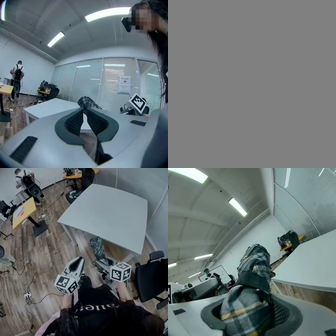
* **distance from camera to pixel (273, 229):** 3.4 m.
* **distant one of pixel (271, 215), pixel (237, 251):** Pixel (237, 251).
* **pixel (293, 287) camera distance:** 1.1 m.
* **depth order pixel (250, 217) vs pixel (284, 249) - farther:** Pixel (250, 217).
